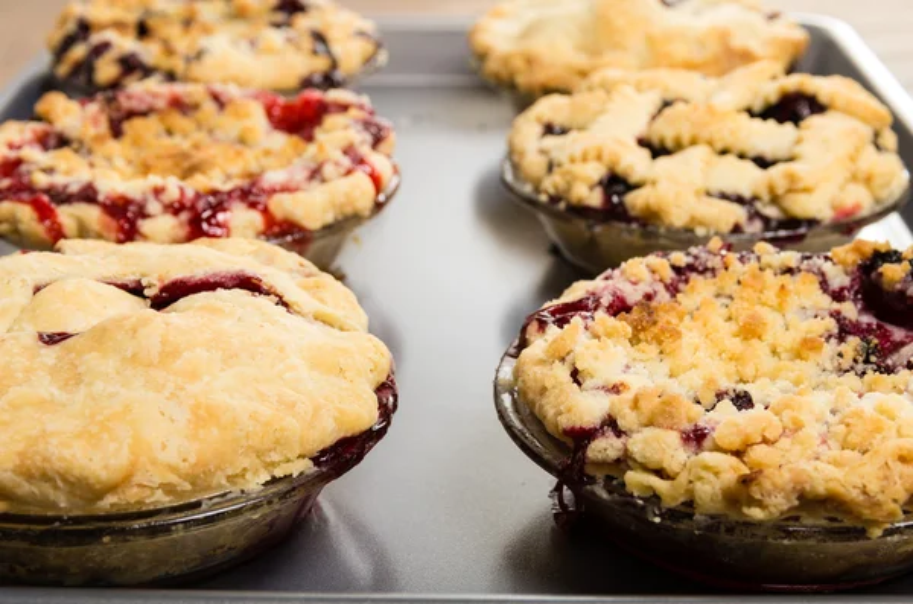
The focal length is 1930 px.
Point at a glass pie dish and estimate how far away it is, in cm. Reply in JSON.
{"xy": [653, 238], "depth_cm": 72.9}
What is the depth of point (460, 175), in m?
0.886
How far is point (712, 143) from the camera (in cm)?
76.7
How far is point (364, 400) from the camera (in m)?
0.602
